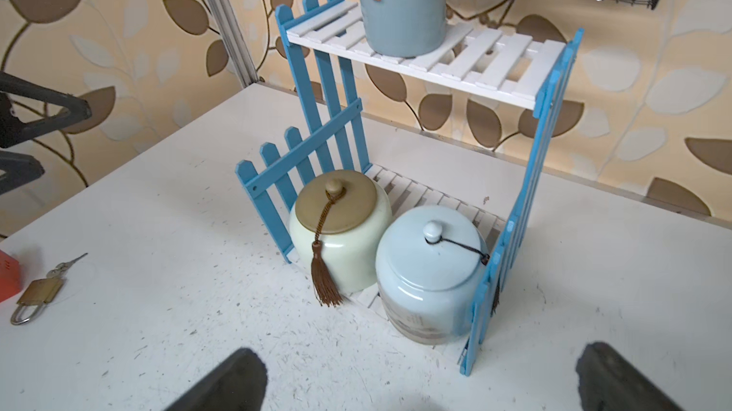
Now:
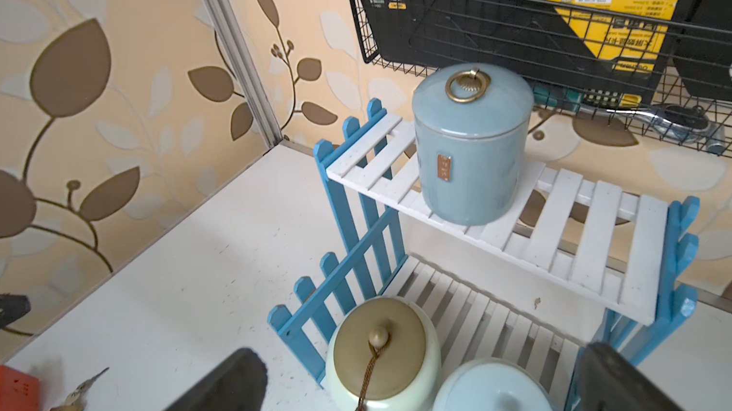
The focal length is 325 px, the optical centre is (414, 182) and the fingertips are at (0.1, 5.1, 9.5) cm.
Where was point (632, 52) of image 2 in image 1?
out of view
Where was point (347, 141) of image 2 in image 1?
[306, 13]
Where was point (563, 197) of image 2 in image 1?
[483, 43]
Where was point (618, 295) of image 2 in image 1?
[511, 89]
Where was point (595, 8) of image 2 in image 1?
out of view
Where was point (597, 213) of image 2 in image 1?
[507, 52]
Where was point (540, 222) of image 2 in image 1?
[461, 55]
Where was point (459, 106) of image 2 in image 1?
out of view
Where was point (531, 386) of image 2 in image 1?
[462, 218]
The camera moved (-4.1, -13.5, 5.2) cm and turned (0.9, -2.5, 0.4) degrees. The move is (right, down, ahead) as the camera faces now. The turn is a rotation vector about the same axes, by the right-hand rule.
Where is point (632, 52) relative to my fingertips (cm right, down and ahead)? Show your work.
Same point in image 1: out of view, so can't triangulate
Depth by eye ≈ 22.1 cm
Right of the camera ≈ 14.7 cm
Down from the camera ≈ -8.3 cm
From the fingertips = (right, down, depth) − fingertips = (14.7, -8.3, 22.1) − (0.1, 5.1, 9.5) = (14.6, -13.4, 12.6) cm
Would the fingertips close on that exact spot? no
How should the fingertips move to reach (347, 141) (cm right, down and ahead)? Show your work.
Same point in image 1: (306, 13)
Lens distortion: small, but non-square pixels can throw off triangulation
Depth by eye ≈ 32.9 cm
Right of the camera ≈ -6.8 cm
Down from the camera ≈ -3.9 cm
From the fingertips = (right, down, depth) − fingertips = (-6.8, -3.9, 32.9) − (0.1, 5.1, 9.5) = (-6.9, -9.0, 23.4) cm
Would the fingertips close on that exact spot? no
